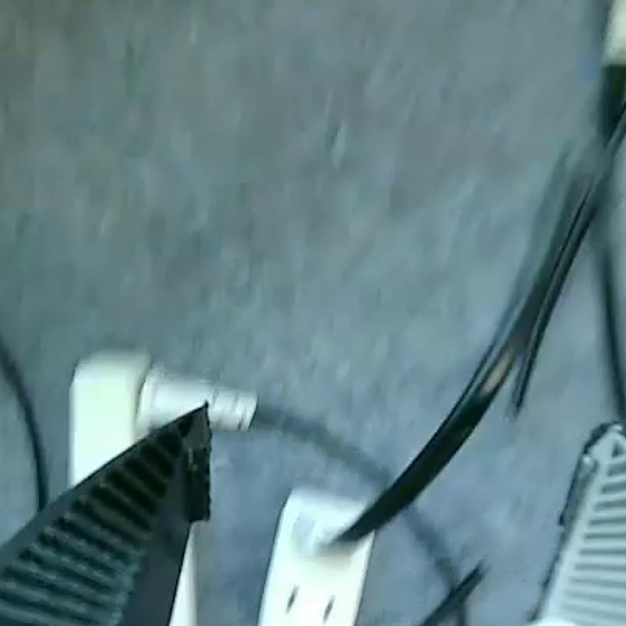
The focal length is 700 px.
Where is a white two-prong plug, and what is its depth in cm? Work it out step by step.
Position in the image: (314, 589)
Opposite edges: (265, 583), (358, 604)
Size in the image = sqrt((358 - 265)^2 + (604 - 583)^2) = 95 px
Physical size ≈ 3.0 cm
Distance from the camera = focal length * physical size / size in the image = 700 * 3.0 / 95 = 22.1 cm
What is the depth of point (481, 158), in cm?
22.2
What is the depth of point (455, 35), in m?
0.221
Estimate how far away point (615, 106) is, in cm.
21.0
